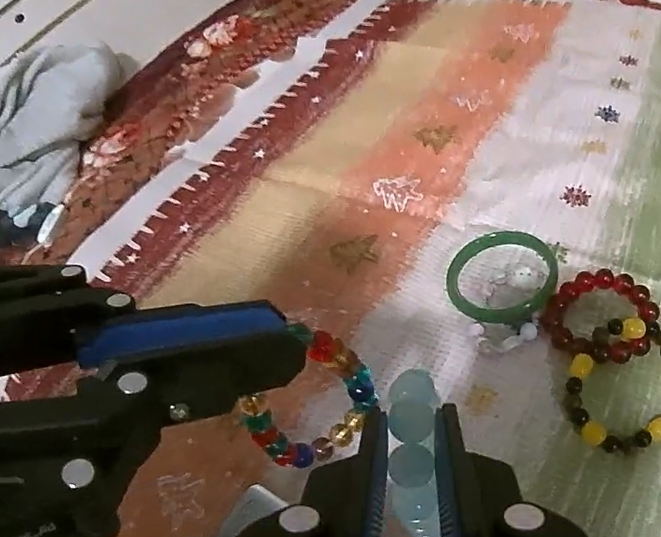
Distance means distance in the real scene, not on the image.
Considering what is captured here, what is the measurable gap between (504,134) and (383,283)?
7.05 inches

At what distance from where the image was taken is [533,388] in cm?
26.1

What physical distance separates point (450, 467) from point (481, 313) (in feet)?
0.72

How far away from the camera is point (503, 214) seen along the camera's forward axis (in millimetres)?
348

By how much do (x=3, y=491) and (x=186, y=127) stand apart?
54.6cm

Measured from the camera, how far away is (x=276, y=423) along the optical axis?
0.29m

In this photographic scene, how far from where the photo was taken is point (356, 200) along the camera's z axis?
0.40 m

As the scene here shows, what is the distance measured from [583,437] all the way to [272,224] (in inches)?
11.32

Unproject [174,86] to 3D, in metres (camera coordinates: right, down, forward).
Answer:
(-0.225, -0.255, 0.648)

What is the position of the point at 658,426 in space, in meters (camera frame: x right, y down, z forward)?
(0.175, 0.085, 0.217)

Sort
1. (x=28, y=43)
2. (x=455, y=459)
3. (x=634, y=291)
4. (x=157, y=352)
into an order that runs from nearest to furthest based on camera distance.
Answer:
(x=455, y=459) < (x=157, y=352) < (x=634, y=291) < (x=28, y=43)

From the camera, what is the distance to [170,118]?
23.26 inches

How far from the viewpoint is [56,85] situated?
22.27 inches

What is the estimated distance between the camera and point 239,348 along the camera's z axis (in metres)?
0.12

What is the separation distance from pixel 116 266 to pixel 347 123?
25.8 cm

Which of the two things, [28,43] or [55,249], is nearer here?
[55,249]

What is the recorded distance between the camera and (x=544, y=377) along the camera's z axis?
26.3 cm

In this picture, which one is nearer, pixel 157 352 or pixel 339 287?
pixel 157 352

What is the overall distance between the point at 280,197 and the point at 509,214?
7.70 inches

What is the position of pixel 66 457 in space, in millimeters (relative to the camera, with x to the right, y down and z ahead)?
(-54, 36, 84)

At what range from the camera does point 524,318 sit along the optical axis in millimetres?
287

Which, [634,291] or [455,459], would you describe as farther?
[634,291]

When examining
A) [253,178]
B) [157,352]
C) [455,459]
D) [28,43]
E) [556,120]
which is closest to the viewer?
[455,459]
